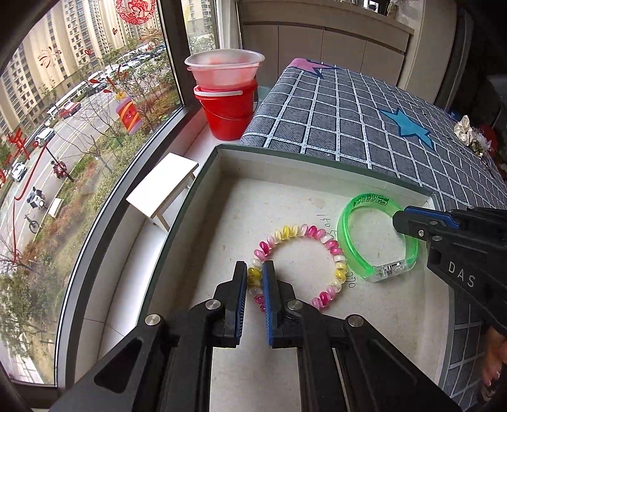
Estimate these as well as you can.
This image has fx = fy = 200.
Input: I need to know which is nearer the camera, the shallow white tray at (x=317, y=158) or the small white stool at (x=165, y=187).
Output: the shallow white tray
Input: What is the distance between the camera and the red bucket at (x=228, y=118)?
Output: 89.5 centimeters
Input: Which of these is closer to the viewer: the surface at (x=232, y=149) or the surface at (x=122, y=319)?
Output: the surface at (x=232, y=149)
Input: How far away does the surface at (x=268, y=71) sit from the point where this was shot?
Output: 111.0 centimeters
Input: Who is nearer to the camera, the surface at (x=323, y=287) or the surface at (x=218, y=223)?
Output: the surface at (x=323, y=287)
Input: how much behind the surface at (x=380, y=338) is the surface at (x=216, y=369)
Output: 4.5 centimeters
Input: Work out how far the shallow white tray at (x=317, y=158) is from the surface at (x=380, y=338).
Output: 13.0 centimeters
